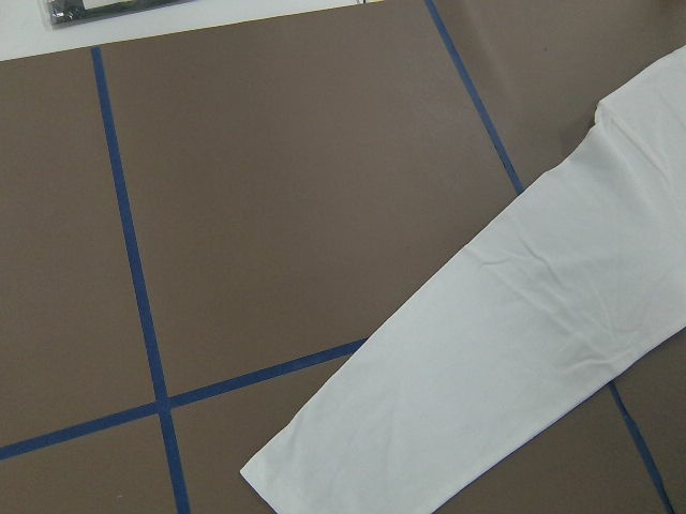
Find the depth of point 649,357. I need it in cm. 48.9
Please tell me the depth of point 567,112 as seen from the camera. I need it in cm. 58.9
Find the distance between point 364,311 and the camera. I need it in cm. 47.6
What's the depth to point 135,142, in cm? 51.3
How far into the scene is point 323,242, counting from the camera, in cm? 49.6
